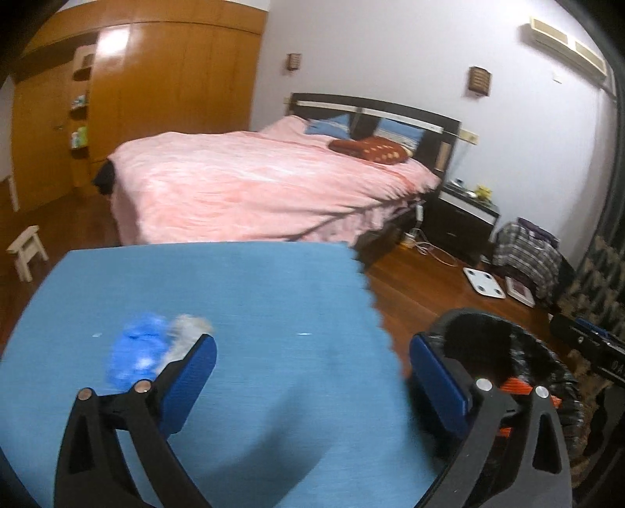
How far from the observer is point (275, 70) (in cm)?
238.4

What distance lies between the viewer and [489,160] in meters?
1.433

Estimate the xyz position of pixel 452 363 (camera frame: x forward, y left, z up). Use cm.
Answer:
(7.5, -5.4, -3.7)

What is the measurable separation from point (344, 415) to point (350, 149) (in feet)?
5.113

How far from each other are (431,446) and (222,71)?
12.052 ft

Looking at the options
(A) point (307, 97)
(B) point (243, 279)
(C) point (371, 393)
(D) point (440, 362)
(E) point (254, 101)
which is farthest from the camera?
(E) point (254, 101)

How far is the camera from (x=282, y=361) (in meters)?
0.240

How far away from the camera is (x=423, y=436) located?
0.179 meters

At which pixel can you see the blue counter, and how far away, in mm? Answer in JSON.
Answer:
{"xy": [242, 297], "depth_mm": 309}

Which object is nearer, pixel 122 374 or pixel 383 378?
pixel 122 374

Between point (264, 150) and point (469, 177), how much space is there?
5.420 ft

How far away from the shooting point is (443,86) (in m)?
1.398

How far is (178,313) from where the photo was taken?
265 millimetres

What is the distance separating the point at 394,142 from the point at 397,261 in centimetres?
97.7

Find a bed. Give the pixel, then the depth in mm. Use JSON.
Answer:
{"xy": [254, 184], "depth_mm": 637}

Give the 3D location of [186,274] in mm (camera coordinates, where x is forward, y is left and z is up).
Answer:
(325, 190, -12)

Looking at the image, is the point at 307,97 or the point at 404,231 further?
the point at 307,97

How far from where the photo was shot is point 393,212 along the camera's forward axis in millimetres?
1266

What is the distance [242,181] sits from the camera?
0.624 meters
